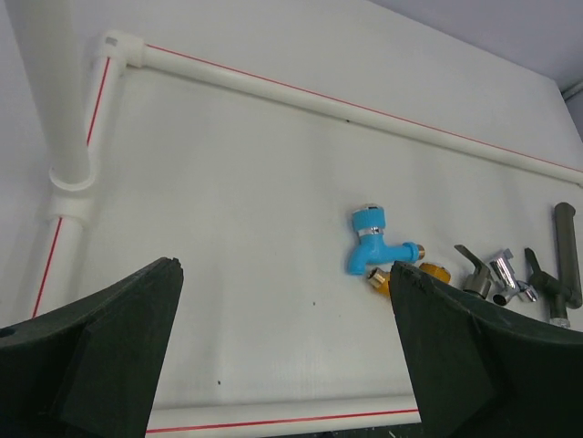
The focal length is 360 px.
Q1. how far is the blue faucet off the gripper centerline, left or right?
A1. right 0.095 meters

